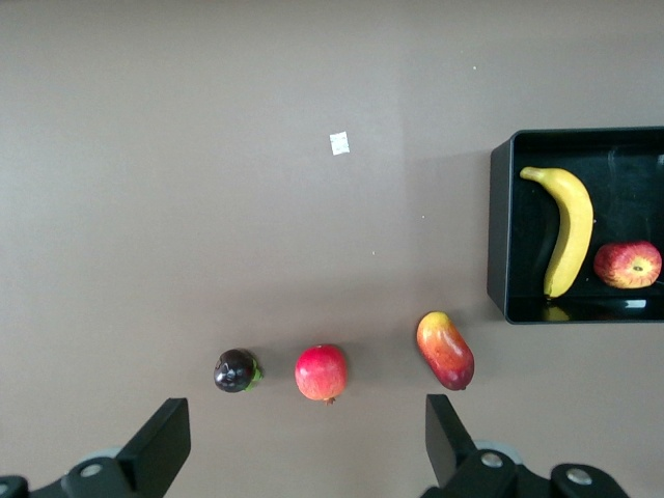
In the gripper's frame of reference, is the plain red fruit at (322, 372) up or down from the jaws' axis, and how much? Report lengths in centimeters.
down by 13.8 centimeters
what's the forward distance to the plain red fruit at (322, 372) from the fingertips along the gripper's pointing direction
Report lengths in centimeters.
around 38.4 centimeters
